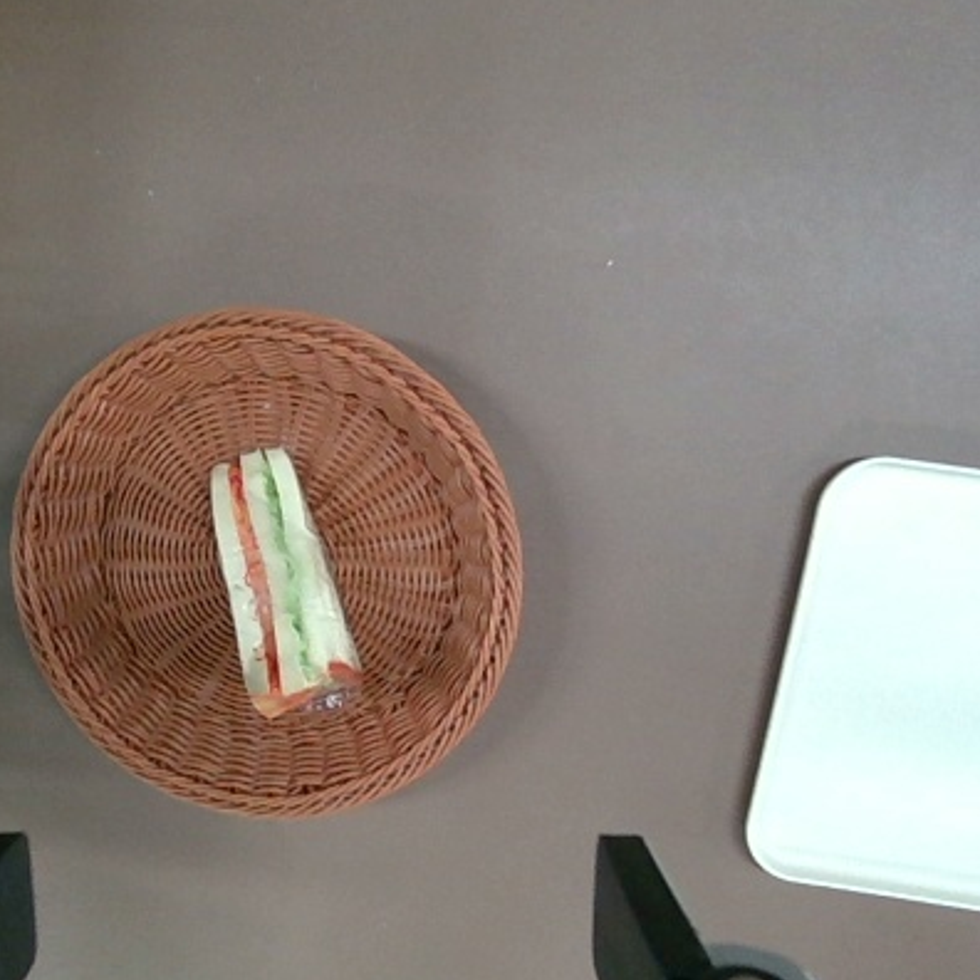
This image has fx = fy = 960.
quick check: the sandwich seen at (280,585) left or right of the tool tip left
how far do I still have to push forward to be even with the sandwich seen at (280,585)
Report lengths in cm. Just the number. 33.7
